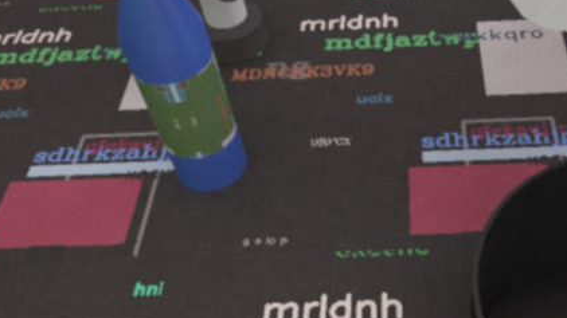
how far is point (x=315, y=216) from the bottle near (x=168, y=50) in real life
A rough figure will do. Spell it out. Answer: seven inches
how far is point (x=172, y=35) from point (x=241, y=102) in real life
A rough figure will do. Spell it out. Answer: seven inches
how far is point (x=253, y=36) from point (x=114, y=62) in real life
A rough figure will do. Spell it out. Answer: six inches
